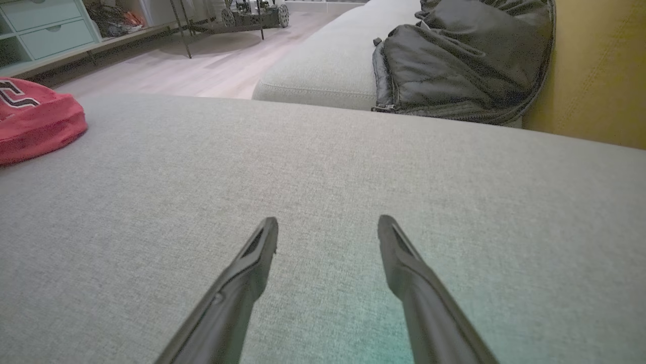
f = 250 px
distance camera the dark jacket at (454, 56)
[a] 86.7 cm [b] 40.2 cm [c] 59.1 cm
[b] 40.2 cm
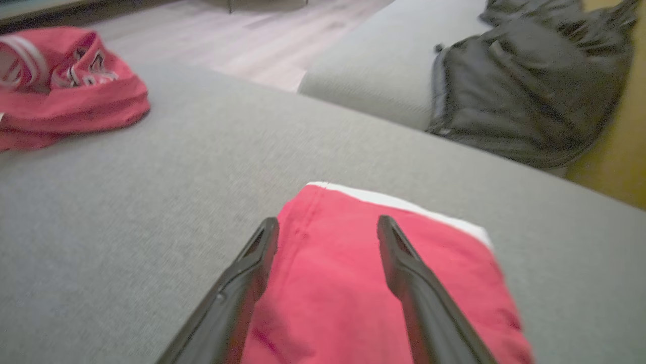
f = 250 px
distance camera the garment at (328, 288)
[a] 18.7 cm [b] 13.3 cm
[b] 13.3 cm
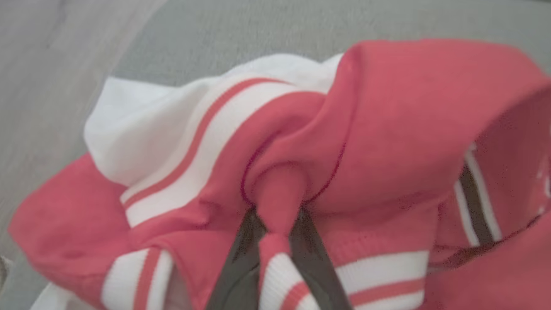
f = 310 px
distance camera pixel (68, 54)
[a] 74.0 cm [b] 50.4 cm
[a] 74.0 cm
